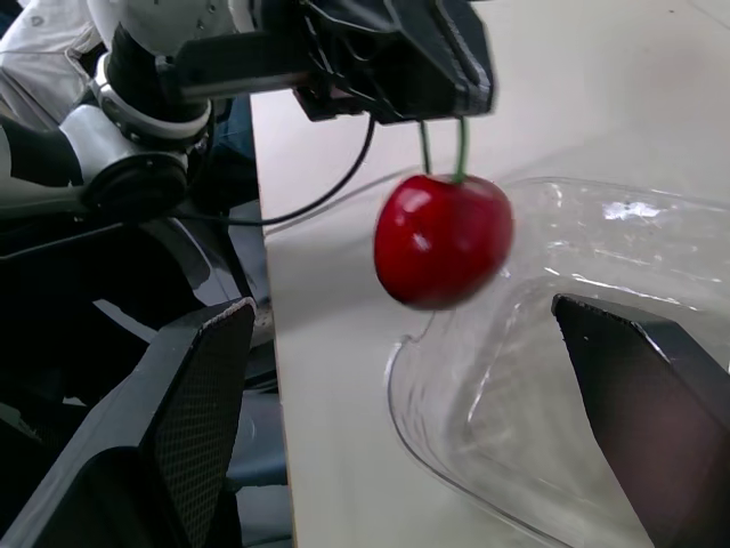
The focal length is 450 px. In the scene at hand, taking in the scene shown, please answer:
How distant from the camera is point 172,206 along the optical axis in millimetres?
317

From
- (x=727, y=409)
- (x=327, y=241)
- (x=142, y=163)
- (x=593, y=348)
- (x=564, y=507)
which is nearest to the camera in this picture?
(x=727, y=409)

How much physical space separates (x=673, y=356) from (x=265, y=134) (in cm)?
48.2

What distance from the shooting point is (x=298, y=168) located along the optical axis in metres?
0.434

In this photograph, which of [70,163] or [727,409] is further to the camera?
[70,163]

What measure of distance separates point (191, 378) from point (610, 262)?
0.866ft

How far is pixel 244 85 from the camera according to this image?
160mm

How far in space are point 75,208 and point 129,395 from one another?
278 mm

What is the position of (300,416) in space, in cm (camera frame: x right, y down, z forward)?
(-4.3, 9.3, 30.2)

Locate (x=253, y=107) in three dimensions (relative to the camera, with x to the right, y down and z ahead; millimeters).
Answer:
(-131, -202, 529)

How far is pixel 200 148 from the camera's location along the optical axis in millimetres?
318

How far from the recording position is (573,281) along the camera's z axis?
0.881ft

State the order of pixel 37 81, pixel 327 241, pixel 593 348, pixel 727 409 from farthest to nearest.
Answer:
1. pixel 37 81
2. pixel 327 241
3. pixel 593 348
4. pixel 727 409

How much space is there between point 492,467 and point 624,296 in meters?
0.122

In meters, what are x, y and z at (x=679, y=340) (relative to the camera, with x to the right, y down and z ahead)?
(0.050, 0.010, 0.070)

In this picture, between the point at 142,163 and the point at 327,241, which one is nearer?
the point at 142,163

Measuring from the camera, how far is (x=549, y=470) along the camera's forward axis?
0.746 ft

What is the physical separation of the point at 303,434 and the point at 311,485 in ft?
0.108

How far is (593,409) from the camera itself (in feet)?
0.277

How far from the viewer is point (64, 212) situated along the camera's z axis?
287 millimetres

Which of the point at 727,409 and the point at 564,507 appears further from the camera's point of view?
the point at 564,507

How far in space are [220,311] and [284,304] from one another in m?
0.274

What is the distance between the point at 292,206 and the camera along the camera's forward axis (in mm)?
411
